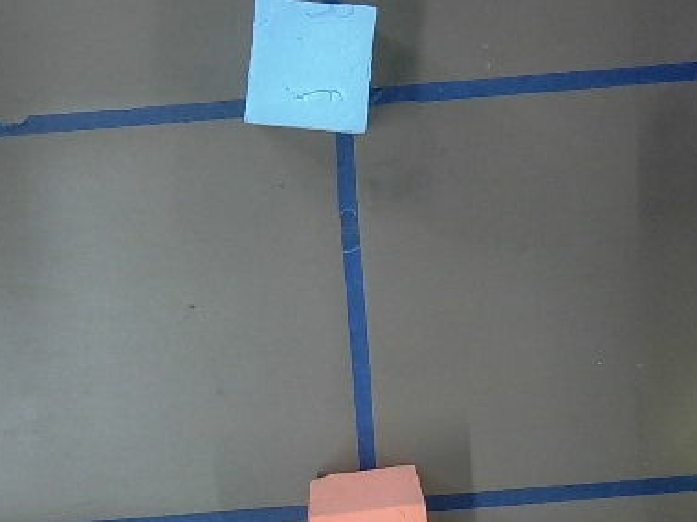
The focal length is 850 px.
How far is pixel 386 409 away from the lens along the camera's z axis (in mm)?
493

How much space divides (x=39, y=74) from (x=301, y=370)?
22.0cm

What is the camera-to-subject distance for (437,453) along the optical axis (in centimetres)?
49.7

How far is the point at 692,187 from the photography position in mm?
477

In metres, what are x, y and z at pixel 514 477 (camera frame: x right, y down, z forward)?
(0.097, 0.127, 0.499)

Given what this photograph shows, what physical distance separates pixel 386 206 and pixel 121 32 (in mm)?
173

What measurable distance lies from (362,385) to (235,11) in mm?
220

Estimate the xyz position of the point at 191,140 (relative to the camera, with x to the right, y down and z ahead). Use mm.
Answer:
(-87, -67, 472)

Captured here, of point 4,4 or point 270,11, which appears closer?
point 270,11

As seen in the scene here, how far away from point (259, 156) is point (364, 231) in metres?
0.072

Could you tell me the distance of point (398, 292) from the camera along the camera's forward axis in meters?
0.484

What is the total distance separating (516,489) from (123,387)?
0.236 m

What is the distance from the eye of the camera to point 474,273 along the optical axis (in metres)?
0.483

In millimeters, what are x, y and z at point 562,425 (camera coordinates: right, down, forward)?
(124, 96, 495)

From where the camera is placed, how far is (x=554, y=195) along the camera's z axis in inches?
18.78

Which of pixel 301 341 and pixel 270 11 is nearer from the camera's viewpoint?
pixel 270 11

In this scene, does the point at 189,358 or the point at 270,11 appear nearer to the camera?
the point at 270,11

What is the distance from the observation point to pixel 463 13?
18.24 inches

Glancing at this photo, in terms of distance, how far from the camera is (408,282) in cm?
48.3

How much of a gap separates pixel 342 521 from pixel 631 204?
0.770 ft

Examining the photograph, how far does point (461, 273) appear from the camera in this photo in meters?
0.483
